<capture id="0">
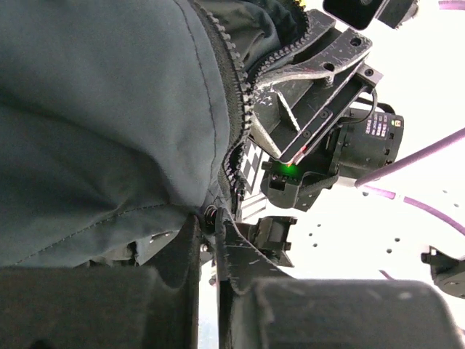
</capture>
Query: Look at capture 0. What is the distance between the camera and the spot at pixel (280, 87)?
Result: 0.182 m
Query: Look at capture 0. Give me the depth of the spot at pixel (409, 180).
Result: 0.355 m
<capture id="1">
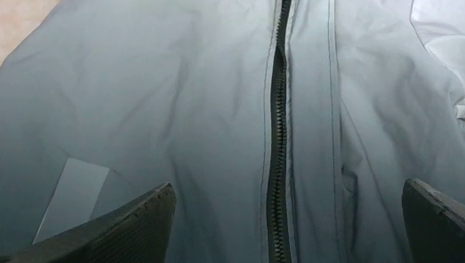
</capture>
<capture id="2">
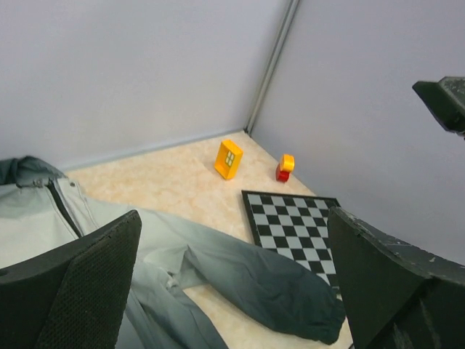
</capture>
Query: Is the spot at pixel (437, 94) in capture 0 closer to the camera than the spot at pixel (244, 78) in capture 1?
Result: No
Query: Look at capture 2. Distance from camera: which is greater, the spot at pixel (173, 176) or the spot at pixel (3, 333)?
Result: The spot at pixel (173, 176)
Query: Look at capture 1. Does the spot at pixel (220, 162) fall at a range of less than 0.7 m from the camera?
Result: Yes
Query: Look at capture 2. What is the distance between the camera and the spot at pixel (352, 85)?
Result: 0.877 m
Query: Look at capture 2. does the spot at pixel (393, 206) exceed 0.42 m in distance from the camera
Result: Yes
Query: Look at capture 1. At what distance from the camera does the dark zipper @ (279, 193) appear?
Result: 0.314 m
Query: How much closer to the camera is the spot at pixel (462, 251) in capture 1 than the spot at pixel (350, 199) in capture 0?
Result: 0.290 m
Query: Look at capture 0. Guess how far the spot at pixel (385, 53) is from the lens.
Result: 0.758 m
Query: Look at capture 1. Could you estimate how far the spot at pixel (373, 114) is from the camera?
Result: 0.331 m
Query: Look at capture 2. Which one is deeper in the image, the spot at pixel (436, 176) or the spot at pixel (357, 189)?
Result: The spot at pixel (357, 189)
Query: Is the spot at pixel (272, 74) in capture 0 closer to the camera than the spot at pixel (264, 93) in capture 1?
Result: Yes
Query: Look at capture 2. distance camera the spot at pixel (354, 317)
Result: 0.112 m
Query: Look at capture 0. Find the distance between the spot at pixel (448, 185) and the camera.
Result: 0.362 m
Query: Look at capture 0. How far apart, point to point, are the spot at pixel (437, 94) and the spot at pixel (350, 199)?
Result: 0.514 m
